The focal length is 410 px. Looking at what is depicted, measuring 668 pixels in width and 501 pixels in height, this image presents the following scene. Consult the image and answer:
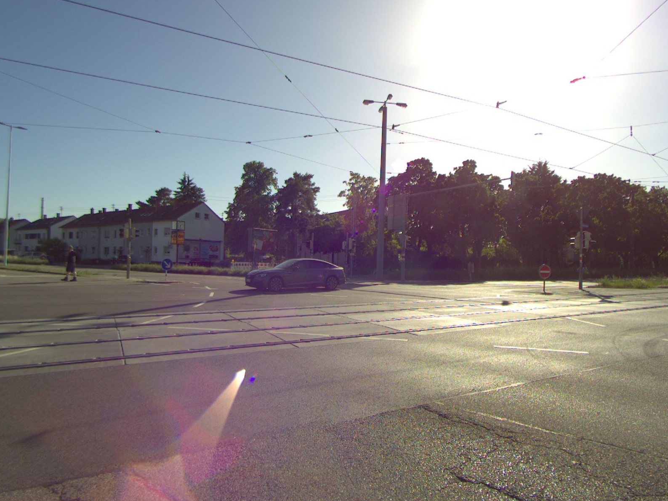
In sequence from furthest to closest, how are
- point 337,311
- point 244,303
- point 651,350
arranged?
point 244,303 → point 337,311 → point 651,350

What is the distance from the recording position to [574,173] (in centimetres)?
5242

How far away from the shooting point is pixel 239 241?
76.4 meters

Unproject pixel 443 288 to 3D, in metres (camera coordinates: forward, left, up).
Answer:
(18.43, -4.90, -1.62)

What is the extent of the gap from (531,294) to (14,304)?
17083mm

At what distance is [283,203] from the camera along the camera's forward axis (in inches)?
2745

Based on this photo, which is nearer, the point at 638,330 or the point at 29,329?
the point at 29,329

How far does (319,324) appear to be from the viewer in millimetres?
8645

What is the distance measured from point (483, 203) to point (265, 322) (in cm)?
3701

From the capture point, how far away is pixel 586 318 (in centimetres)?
998

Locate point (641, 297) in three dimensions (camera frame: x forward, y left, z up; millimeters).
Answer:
(15111, -11270, -1672)

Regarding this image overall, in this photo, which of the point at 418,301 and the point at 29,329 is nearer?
the point at 29,329

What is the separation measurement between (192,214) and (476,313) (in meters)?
58.9

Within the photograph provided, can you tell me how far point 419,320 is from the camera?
954cm

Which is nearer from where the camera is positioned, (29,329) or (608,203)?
(29,329)

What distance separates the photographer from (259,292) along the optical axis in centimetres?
1544

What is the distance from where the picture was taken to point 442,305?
12233mm

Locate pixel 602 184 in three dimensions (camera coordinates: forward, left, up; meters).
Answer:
(50.47, -32.74, 7.79)

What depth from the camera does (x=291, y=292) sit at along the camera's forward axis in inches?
603

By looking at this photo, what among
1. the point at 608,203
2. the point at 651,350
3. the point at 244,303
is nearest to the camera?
the point at 651,350

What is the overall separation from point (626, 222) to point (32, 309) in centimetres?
5859

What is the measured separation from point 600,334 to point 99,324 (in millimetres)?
9841

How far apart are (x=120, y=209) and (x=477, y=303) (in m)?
79.6
